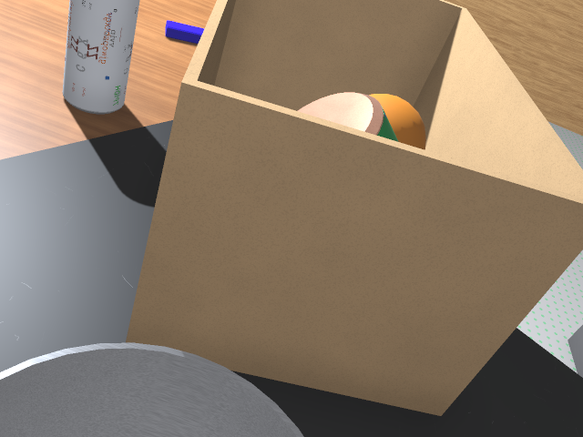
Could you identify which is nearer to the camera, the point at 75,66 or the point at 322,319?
the point at 322,319

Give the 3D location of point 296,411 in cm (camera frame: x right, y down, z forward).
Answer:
(0.3, 11.2, 32.4)

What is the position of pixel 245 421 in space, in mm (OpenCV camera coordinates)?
(-21, 93, 256)

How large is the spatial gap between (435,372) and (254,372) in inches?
4.20

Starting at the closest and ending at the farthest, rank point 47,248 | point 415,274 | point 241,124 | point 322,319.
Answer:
point 241,124, point 415,274, point 322,319, point 47,248

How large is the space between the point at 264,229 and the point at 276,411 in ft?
0.270

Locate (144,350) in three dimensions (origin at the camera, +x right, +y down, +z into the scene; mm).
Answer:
(-66, 59, 250)

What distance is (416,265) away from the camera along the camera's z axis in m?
0.277

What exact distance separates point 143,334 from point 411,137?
0.677 ft

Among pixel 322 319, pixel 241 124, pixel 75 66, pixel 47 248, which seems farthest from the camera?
pixel 75 66

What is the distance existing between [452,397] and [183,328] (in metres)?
0.168

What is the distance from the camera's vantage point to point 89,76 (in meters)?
0.468

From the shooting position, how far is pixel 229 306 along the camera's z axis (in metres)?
0.298

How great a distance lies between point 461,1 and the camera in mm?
3092

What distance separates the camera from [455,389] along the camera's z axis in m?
0.337

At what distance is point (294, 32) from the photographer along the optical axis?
19.85 inches

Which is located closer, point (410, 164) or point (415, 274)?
point (410, 164)

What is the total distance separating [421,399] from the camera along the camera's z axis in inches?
13.56

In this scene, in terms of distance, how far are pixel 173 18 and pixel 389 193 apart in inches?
22.09

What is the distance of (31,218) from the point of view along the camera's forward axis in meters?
0.374

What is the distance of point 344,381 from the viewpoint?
335 mm

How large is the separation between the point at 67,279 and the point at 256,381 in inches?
5.19
